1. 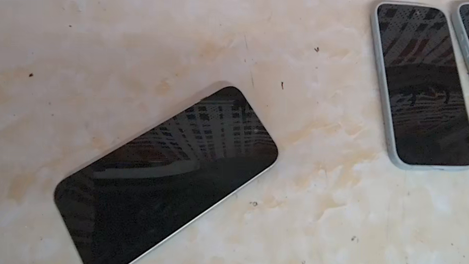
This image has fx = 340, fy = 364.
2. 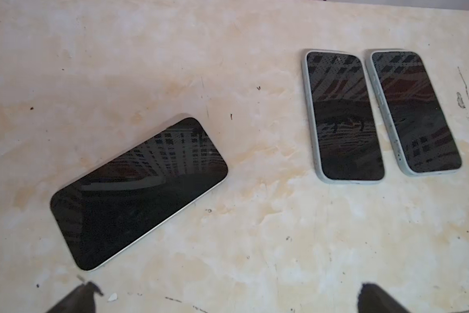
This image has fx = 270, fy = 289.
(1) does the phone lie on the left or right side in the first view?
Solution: Right
